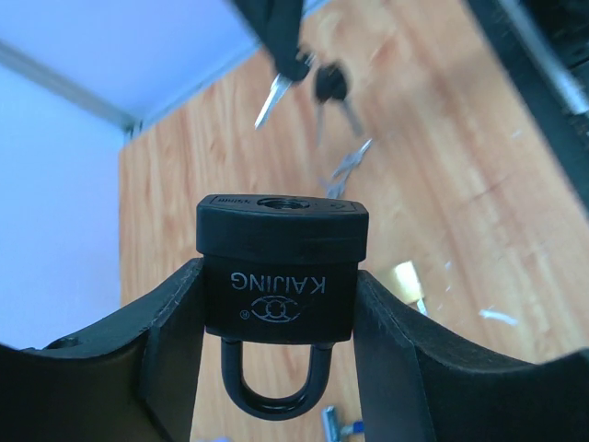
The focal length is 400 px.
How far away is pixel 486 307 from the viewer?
41.5 centimetres

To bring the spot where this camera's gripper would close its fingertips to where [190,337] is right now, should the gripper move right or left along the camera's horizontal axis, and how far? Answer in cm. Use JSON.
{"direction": "left", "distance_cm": 2.5}

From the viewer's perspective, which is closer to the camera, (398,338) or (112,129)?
(398,338)

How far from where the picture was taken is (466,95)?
0.493m

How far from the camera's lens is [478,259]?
433 mm

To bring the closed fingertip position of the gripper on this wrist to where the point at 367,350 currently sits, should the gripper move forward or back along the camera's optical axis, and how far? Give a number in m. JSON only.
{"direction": "back", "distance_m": 0.034}

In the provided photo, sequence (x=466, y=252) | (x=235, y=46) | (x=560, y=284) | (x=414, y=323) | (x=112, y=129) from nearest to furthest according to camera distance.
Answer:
1. (x=414, y=323)
2. (x=560, y=284)
3. (x=466, y=252)
4. (x=235, y=46)
5. (x=112, y=129)

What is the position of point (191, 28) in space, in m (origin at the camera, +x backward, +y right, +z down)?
(-0.749, -0.195, -0.366)

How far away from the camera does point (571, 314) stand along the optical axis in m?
0.376

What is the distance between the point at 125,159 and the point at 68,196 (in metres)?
0.169

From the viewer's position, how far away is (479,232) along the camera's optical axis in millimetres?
439

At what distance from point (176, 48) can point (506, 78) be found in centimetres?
60.1

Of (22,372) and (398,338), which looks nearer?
(22,372)

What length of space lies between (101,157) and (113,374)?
34.53 inches

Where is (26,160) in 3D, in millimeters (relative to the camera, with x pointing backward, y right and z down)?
(-680, -471, -106)

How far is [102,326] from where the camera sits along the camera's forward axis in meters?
0.086

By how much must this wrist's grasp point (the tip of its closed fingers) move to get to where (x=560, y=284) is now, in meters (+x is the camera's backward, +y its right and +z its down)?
(-0.238, 0.262, 0.041)

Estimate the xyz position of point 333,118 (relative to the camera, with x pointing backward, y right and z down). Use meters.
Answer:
(-0.590, 0.057, -0.151)

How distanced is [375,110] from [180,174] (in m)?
0.382

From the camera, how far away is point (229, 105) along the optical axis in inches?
28.62

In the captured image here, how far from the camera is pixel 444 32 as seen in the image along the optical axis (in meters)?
0.532

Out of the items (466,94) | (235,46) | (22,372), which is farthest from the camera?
(235,46)

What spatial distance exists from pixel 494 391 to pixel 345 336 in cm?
9.0

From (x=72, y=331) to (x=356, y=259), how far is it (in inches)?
25.89

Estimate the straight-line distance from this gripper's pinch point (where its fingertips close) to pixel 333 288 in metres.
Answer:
0.025

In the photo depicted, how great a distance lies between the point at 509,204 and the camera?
0.431 m

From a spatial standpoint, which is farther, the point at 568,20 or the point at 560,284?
the point at 568,20
